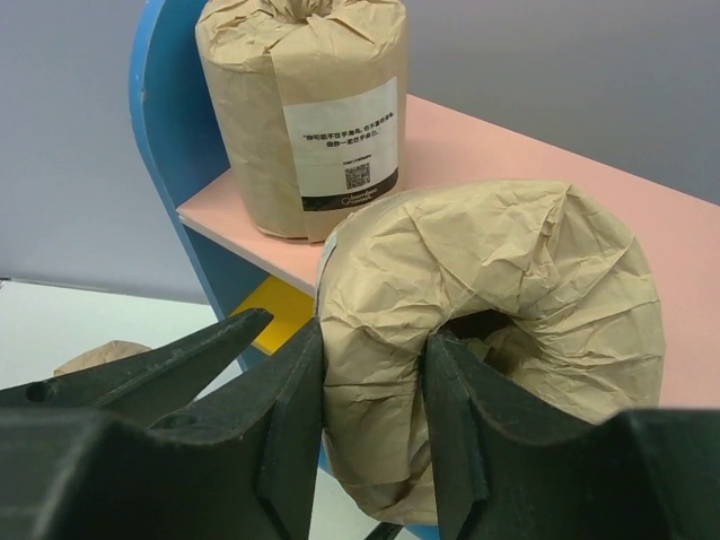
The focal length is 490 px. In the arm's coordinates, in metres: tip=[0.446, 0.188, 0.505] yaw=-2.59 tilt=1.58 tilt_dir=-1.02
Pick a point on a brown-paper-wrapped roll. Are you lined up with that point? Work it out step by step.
Brown-paper-wrapped roll: pixel (303, 54)
Spot straight below the gripper: (374, 328)
Offset right in the picture ≈ -0.032 m
Offset up in the picture ≈ 0.124 m
Picture right, in the arm's axes = (cos(yaw), sin(yaw)) = (cos(-2.59), sin(-2.59)) = (-0.852, -0.524)
Picture up, in the arm's axes = (-sin(yaw), cos(yaw)) = (0.524, -0.852)
Move = offset right · picture right + offset up · picture up = -0.032 · (-0.852, -0.524) + 0.124 · (0.524, -0.852) = (0.092, -0.089) m
New position = tip + move = (0.446, 0.188) + (0.092, -0.089) = (0.538, 0.099) m
Distance to move = √(0.092² + (-0.089)²) = 0.128 m
Lined up (within 0.02 m)? 0.128 ≥ 0.02, so no
